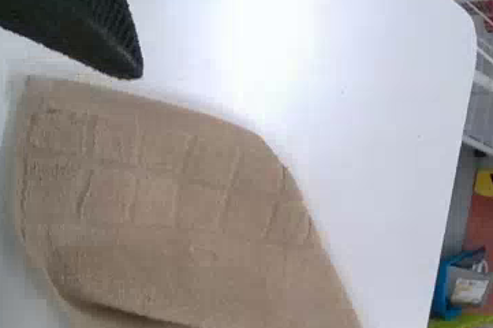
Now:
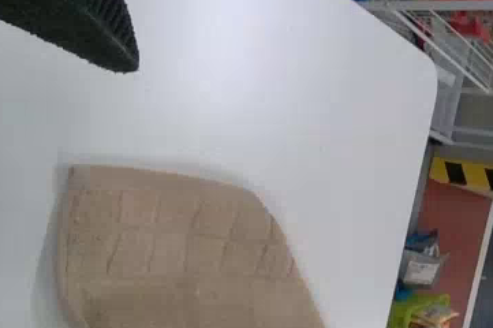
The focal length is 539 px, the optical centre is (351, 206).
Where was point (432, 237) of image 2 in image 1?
[480, 253]
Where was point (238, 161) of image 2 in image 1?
[242, 102]
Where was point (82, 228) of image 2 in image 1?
[43, 157]
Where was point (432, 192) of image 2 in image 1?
[477, 207]
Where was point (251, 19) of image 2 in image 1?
out of view
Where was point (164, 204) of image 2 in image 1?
[149, 138]
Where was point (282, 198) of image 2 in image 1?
[297, 153]
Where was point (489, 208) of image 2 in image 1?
out of view
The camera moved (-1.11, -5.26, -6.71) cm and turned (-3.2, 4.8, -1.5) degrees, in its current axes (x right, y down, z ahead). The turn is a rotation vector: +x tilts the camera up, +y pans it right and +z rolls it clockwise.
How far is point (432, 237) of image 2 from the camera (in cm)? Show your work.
In image 1: (480, 253)
Lens distortion: small
Without the rotation = (480, 253) rotated by (3.2, -4.8, 1.5) degrees = (432, 225)
Parallax in y = 225 − 237 = -12 px
Pixels from centre = 225 − 206 = 19 px
Depth = (focal length × move down − pixels from centre × move ahead) ÷ parallax = (539 × (-5.26) − 19 × (-6.71)) ÷ (-12) = (-2835.14 − (-127.49)) ÷ (-12) = -2707.65 ÷ (-12) = 225.6 cm
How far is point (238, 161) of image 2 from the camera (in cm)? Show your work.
In image 1: (242, 102)
Lens distortion: small
Without the rotation = (242, 102) rotated by (3.2, -4.8, 1.5) degrees = (196, 64)
Parallax in y = 64 − 161 = -97 px
Pixels from centre = 64 − 206 = -142 px
Depth = (focal length × move down − pixels from centre × move ahead) ÷ parallax = (539 × (-5.26) − (-142) × (-6.71)) ÷ (-97) = (-2835.14 − 952.82) ÷ (-97) = -3787.96 ÷ (-97) = 39.1 cm
